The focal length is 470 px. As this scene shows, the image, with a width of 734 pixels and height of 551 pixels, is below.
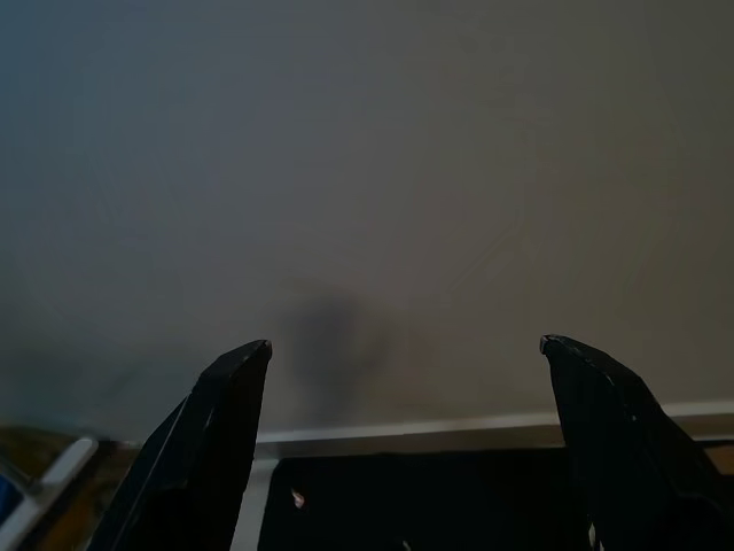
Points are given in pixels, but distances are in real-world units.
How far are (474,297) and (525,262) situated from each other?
0.196 ft

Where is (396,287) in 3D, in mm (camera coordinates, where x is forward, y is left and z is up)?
(407, -27, -14)

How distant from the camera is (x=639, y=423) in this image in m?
0.075

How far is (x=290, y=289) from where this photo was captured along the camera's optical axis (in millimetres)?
415

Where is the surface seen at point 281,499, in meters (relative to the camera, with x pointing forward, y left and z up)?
(0.736, 0.134, -0.364)

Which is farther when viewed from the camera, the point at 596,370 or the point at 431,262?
the point at 431,262

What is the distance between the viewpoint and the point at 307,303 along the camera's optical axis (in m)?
0.432

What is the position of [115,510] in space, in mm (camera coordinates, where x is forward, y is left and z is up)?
(64, 35, -33)

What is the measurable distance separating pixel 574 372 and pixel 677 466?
3.0 centimetres

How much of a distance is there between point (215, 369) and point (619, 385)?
0.075 metres

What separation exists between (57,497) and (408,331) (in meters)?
0.716

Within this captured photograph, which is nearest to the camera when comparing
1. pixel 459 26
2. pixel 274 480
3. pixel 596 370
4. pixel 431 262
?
pixel 596 370

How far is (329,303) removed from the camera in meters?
0.431

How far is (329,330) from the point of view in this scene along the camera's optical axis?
46.6 cm

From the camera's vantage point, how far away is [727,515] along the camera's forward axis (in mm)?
61

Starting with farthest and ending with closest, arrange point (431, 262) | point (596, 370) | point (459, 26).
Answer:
1. point (431, 262)
2. point (459, 26)
3. point (596, 370)

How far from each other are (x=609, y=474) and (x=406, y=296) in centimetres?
33.6

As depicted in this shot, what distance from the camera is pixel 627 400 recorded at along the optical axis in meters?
0.079

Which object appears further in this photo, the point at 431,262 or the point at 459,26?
the point at 431,262

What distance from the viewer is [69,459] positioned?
0.819 meters

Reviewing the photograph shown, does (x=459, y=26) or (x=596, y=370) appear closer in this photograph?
(x=596, y=370)

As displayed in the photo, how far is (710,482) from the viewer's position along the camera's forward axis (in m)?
0.066

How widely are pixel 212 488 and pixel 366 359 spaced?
44.4 centimetres
